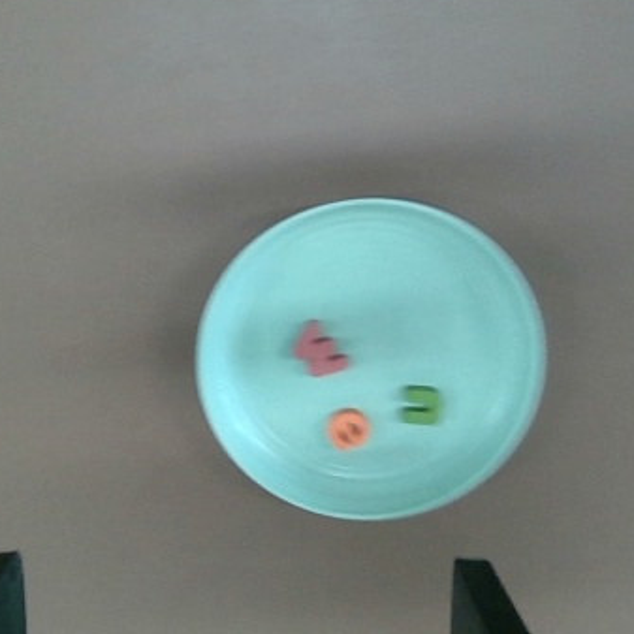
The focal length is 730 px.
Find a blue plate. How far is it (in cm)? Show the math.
Pixel: (386, 298)
Endpoints: (196, 359), (544, 359)
Span in the image = 544 - 196 = 348 px
Physical span ≈ 20.0 cm
Distance from the camera = focal length · physical span / span in the image = 730 · 20.0 / 348 = 42.0 cm
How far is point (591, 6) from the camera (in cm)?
38.5
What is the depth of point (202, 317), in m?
0.45
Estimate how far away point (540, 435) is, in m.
0.46
